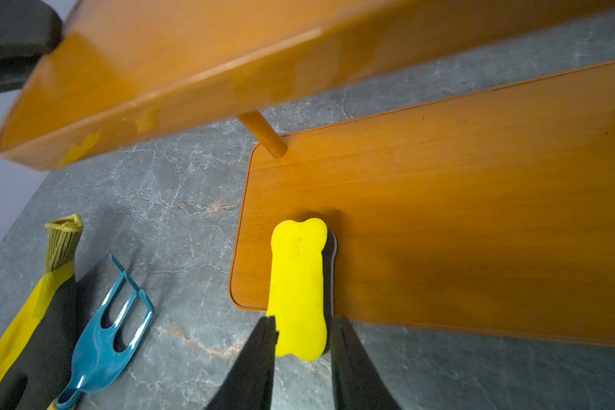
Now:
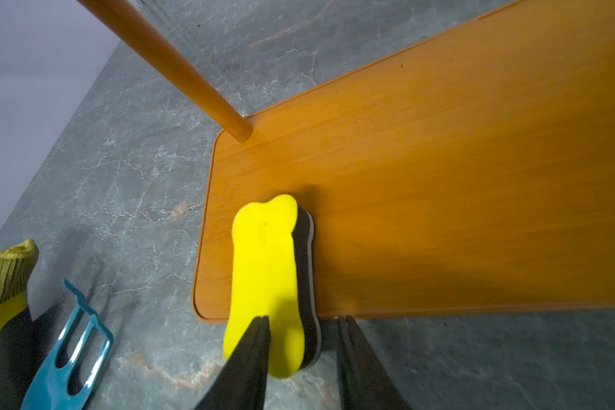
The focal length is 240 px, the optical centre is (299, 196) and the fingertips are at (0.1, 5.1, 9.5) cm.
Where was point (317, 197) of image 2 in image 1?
[341, 220]
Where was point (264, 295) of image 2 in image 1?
[296, 297]
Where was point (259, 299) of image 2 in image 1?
[292, 300]
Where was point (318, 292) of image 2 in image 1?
[336, 298]
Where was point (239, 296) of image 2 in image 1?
[275, 295]
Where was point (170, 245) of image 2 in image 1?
[205, 237]
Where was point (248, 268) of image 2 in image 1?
[283, 273]
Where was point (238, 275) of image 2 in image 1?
[274, 278]
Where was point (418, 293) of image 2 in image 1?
[415, 310]
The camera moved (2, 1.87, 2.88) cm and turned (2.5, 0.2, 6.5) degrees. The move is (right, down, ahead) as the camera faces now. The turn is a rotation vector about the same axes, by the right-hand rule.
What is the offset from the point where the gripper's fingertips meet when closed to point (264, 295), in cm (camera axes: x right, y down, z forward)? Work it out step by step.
In image 1: (296, 297)
Lens distortion: small
With the camera's turn undone = (296, 297) rotated by (-2.5, -0.2, -6.5) degrees = (307, 309)
Parallax in x = 307 - 264 = 43 px
Pixels from centre = 307 - 299 = 8 px
Depth = (focal length * move right - pixels from centre * move ahead) / parallax = (240 * 2 - 8 * 2.88) / 43 = (480 - 23.04) / 43 = 456.96 / 43 = 10.6 cm
Right of the camera: about -1.6 cm
Down from the camera: about 4.1 cm
From the fingertips = (right, down, depth) - fingertips = (-1.6, 4.1, 10.6) - (0.1, 5.1, 9.5) = (-1.7, -1.0, 1.1) cm
Between the fingers? maybe
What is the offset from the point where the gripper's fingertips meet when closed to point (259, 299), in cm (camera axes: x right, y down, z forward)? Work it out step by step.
In image 1: (292, 300)
Lens distortion: small
With the camera's turn undone = (292, 300) rotated by (-2.5, -0.2, -6.5) degrees = (304, 313)
Parallax in x = 304 - 259 = 45 px
Pixels from centre = 304 - 299 = 5 px
Depth = (focal length * move right - pixels from centre * move ahead) / parallax = (240 * 2 - 5 * 2.88) / 45 = (480 - 14.4) / 45 = 465.6 / 45 = 10.3 cm
Right of the camera: about -1.7 cm
Down from the camera: about 4.2 cm
From the fingertips = (right, down, depth) - fingertips = (-1.7, 4.2, 10.3) - (0.1, 5.1, 9.5) = (-1.8, -0.9, 0.8) cm
Between the fingers? maybe
